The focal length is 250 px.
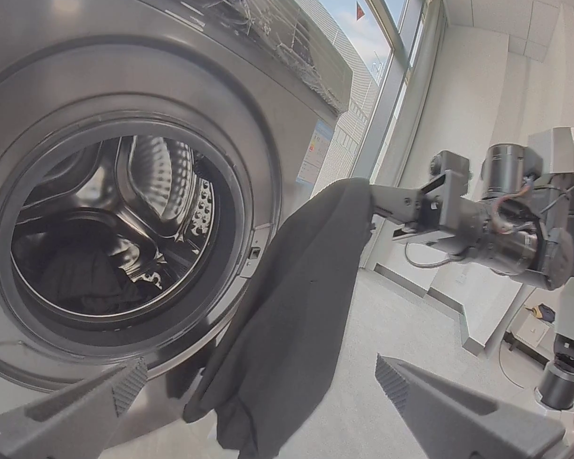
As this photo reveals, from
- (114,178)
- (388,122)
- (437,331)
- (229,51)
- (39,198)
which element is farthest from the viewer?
(388,122)

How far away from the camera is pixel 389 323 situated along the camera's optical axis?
1423 millimetres

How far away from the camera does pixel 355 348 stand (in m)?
1.045

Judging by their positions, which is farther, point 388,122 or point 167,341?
point 388,122

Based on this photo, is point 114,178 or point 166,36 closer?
point 166,36

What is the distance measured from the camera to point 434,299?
234.7cm

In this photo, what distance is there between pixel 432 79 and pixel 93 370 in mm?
2957

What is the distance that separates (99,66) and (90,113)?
4.0 cm

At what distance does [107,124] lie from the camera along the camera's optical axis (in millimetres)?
165

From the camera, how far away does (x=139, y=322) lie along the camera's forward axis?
32.8 centimetres

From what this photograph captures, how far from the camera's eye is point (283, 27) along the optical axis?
246 millimetres

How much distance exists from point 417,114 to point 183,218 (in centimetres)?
231.0

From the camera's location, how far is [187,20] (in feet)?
0.554

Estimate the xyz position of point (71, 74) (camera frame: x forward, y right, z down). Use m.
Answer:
(0.126, -0.162, -0.125)

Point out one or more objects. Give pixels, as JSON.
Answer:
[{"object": "drum", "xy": [106, 240]}]

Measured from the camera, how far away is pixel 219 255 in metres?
0.378

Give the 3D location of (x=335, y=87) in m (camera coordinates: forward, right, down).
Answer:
(0.366, 0.083, -0.229)

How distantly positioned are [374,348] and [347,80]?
3.744ft
